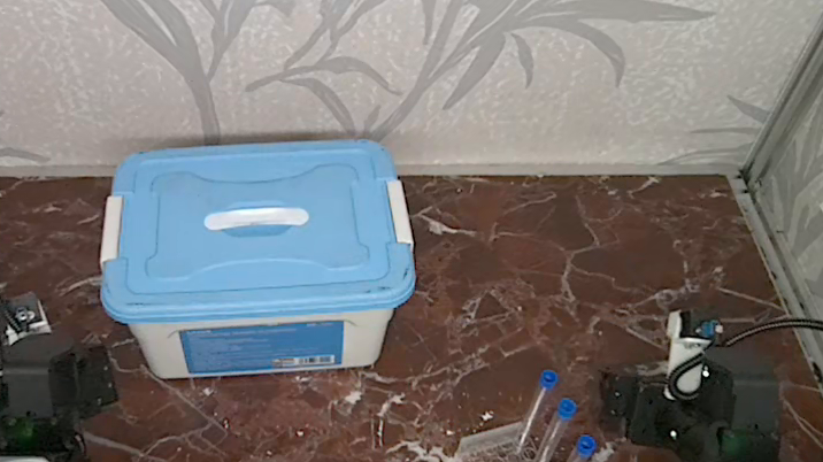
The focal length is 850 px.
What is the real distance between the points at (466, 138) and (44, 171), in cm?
62.7
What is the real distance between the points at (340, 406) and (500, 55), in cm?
51.6
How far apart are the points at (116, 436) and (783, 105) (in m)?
0.987
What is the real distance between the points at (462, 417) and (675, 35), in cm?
57.9
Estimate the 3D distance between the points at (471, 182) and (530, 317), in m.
0.244
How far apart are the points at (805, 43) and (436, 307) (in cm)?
60.1
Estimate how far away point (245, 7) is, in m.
1.080
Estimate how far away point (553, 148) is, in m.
1.264
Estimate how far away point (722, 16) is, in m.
1.095
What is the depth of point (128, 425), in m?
0.983
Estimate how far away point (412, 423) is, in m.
0.983
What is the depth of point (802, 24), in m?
1.101
